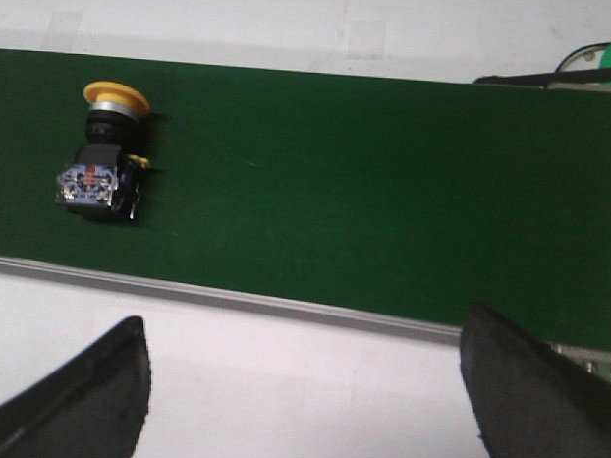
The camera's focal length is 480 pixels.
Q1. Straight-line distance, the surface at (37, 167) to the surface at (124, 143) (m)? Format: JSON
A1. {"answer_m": 0.066}

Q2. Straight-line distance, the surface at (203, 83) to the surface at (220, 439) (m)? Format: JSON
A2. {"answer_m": 0.234}

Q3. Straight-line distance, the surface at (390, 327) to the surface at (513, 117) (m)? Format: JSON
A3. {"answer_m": 0.153}

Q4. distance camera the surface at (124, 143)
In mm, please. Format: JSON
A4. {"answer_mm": 299}

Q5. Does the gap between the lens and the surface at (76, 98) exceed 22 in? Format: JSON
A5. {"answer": false}

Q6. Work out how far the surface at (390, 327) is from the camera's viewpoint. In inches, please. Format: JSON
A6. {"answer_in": 12.9}

